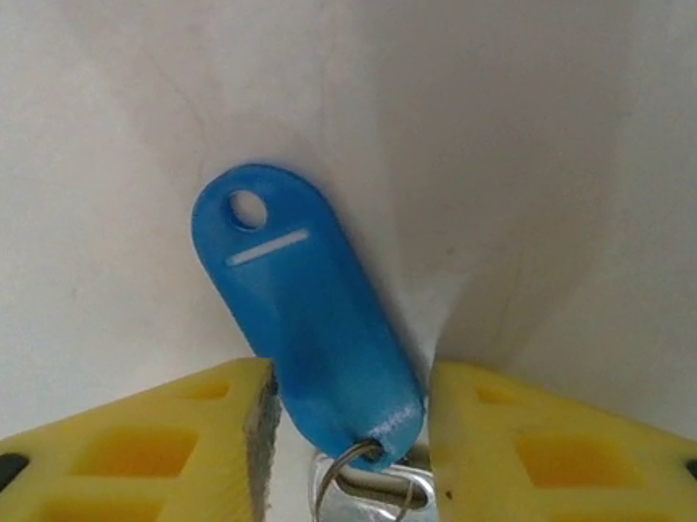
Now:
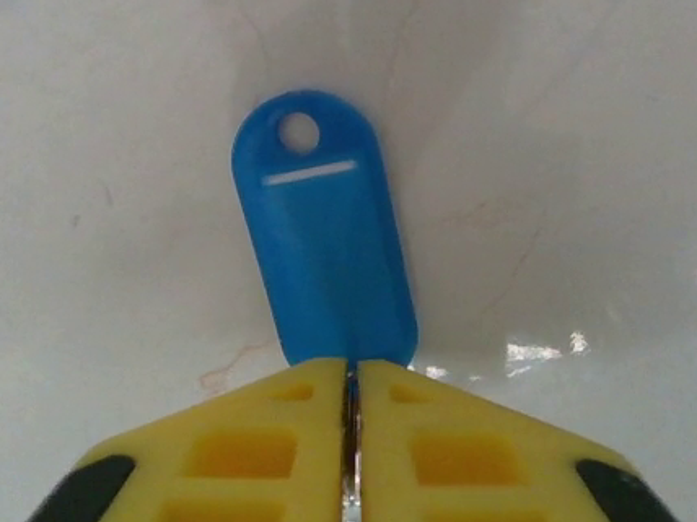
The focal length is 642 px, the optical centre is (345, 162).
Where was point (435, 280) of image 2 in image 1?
[418, 335]
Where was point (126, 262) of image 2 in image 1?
[133, 337]
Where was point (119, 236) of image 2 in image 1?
[121, 315]
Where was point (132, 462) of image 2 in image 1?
on the gripper
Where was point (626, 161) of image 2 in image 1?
[599, 197]
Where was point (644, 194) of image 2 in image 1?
[628, 230]
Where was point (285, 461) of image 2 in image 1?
on the gripper
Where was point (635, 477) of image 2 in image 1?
on the gripper
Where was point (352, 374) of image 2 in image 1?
on the gripper
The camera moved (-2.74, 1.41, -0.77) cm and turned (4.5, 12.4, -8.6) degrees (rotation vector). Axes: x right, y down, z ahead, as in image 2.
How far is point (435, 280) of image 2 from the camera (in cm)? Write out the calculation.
In image 1: (418, 335)
Lens distortion: small
Without the rotation = (418, 335) rotated by (-4.5, -12.4, 8.6) degrees = (248, 390)
Parallax in x = 248 − 435 = -187 px
Pixels from centre = 248 − 345 = -97 px
Depth = (focal length × move right − pixels from centre × move ahead) ÷ parallax = (642 × (-2.74) − (-97) × (-0.77)) ÷ (-187) = (-1759.08 − 74.69) ÷ (-187) = -1833.77 ÷ (-187) = 9.8 cm
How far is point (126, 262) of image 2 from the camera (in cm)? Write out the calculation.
In image 1: (133, 337)
Lens distortion: small
Without the rotation = (133, 337) rotated by (-4.5, -12.4, 8.6) degrees = (-76, 365)
Parallax in x = -76 − 126 = -202 px
Pixels from centre = -76 − 345 = -421 px
Depth = (focal length × move right − pixels from centre × move ahead) ÷ parallax = (642 × (-2.74) − (-421) × (-0.77)) ÷ (-202) = (-1759.08 − 324.17) ÷ (-202) = -2083.25 ÷ (-202) = 10.3 cm
